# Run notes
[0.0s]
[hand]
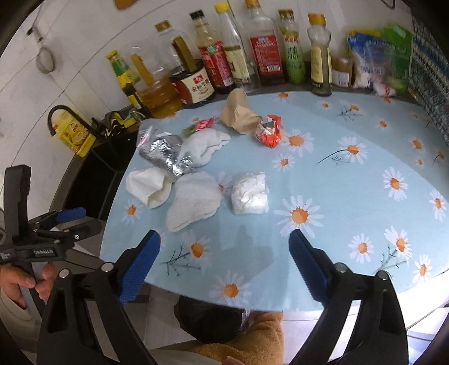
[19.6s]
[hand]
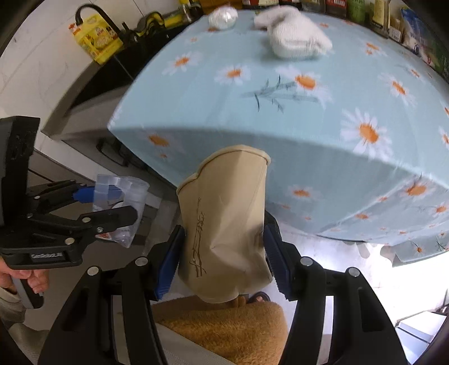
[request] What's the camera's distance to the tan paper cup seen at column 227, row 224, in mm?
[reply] 79mm
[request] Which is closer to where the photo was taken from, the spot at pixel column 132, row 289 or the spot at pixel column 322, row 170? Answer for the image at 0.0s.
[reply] the spot at pixel column 132, row 289
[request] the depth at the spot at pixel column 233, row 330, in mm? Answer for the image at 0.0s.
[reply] 414mm
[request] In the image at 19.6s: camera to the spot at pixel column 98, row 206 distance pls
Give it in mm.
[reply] 133mm
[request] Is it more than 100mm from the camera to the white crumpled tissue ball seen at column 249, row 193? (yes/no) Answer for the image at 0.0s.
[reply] yes
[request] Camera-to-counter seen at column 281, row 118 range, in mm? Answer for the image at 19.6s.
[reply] 123mm
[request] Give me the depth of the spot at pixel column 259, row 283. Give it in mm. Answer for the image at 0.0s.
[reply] 185mm
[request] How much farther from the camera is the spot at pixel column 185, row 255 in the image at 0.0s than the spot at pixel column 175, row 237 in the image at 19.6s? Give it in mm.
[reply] 137mm
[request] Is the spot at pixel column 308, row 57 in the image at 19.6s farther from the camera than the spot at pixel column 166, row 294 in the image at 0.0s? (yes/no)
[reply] no
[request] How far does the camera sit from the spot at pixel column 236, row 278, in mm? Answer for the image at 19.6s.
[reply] 78mm
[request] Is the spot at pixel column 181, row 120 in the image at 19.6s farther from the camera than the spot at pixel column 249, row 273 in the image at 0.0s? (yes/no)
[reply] no
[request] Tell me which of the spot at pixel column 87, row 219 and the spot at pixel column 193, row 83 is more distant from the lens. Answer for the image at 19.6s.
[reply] the spot at pixel column 193, row 83
